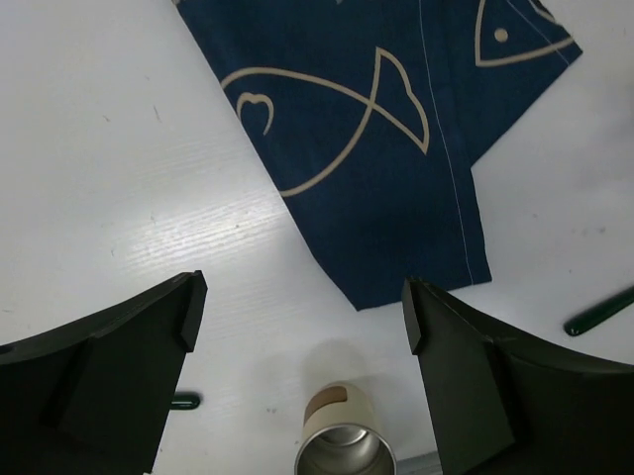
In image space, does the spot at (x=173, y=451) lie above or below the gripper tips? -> below
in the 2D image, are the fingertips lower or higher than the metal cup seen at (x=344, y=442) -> higher
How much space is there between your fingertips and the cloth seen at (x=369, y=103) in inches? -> 9.6
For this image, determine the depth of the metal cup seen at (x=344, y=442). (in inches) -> 14.0
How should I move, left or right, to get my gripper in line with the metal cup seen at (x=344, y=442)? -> right
